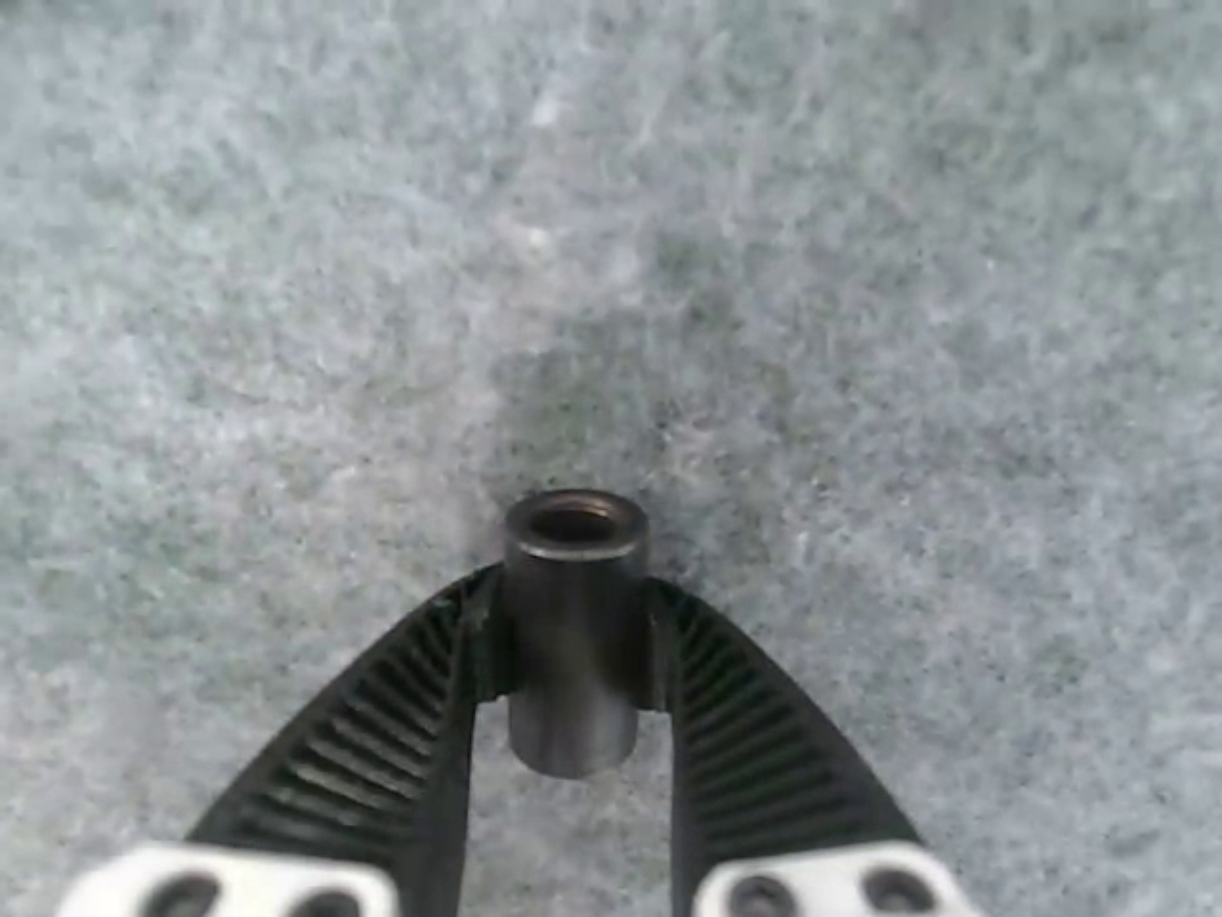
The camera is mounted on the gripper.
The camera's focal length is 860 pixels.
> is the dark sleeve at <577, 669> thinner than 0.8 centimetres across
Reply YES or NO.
NO.
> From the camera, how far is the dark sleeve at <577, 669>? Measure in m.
0.109
